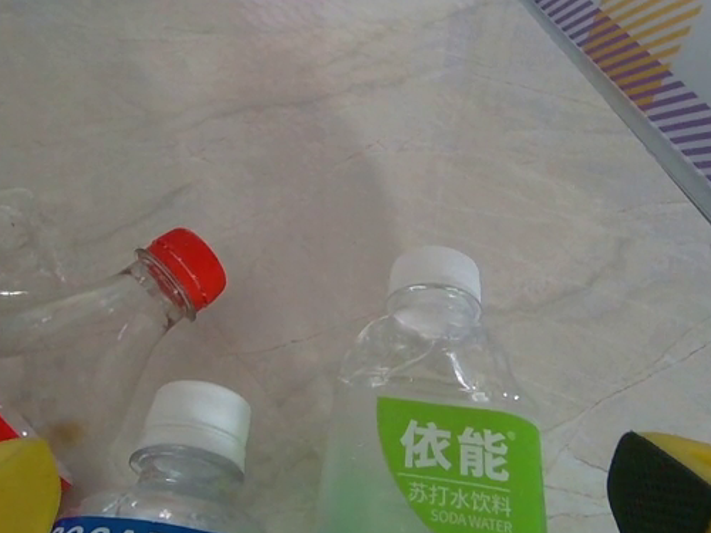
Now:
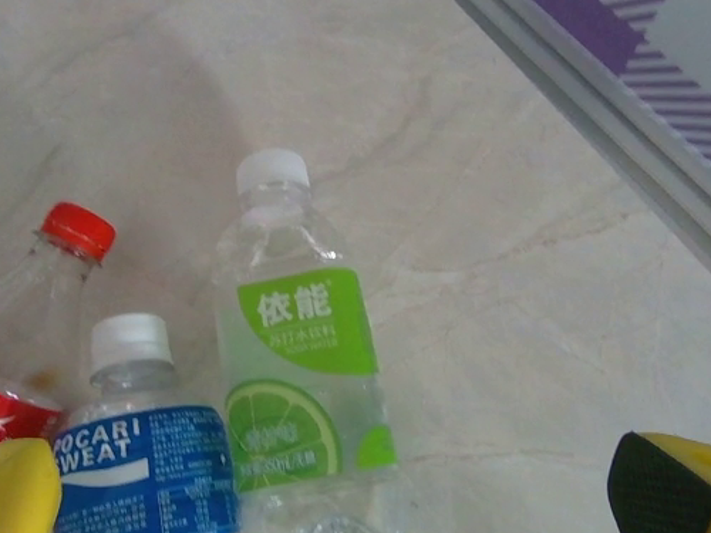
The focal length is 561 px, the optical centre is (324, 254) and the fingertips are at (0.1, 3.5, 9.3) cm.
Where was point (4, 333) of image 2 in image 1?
[49, 357]
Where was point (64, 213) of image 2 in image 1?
[181, 241]
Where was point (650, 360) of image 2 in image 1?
out of view
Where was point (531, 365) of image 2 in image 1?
out of view
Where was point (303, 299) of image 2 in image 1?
[471, 446]
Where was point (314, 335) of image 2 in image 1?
[478, 505]
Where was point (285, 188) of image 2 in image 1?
[452, 296]
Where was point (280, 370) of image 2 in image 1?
out of view
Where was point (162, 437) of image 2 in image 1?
out of view
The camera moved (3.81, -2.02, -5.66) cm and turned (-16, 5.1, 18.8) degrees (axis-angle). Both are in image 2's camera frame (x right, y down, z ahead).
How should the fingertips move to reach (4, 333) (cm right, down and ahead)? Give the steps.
Same point in image 1: (49, 357)
Lens distortion: small
Corrected for the turn = (49, 357) rotated by (16, -5.1, -18.8) degrees = (19, 295)
Shift in y = 295 - 333 = -38 px
Pixels from centre = 295 - 254 = 41 px
Depth = (focal length * move down - pixels from centre * move ahead) / shift = (561 * (-2.02) - 41 * (-5.66)) / (-38) = (-1133.22 - (-232.06)) / (-38) = -901.16 / (-38) = 23.7 cm
Right of the camera = (x - centre x) * depth / focal length = (4 - 324) * 23.7 / 561 = -13.5 cm
Down from the camera = (y - centre y) * depth / focal length = (333 - 254) * 23.7 / 561 = 3.3 cm
From the fingertips = (right, down, depth) - fingertips = (-13.5, 3.3, 23.7) - (0.1, 3.5, 9.3) = (-13.6, -0.2, 14.4) cm
Would the fingertips close on that exact spot? no
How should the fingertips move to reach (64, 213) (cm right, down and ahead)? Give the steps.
Same point in image 1: (181, 241)
Lens distortion: small
Corrected for the turn = (181, 241) rotated by (16, -5.1, -18.8) degrees = (98, 139)
Shift in y = 139 - 213 = -74 px
Pixels from centre = 139 - 254 = -115 px
Depth = (focal length * move down - pixels from centre * move ahead) / shift = (561 * (-2.02) - (-115) * (-5.66)) / (-74) = (-1133.22 - 650.9) / (-74) = -1784.12 / (-74) = 24.1 cm
Right of the camera = (x - centre x) * depth / focal length = (64 - 324) * 24.1 / 561 = -11.2 cm
Down from the camera = (y - centre y) * depth / focal length = (213 - 254) * 24.1 / 561 = -1.8 cm
From the fingertips = (right, down, depth) - fingertips = (-11.2, -1.8, 24.1) - (0.1, 3.5, 9.3) = (-11.3, -5.3, 14.8) cm
Would the fingertips close on that exact spot? no
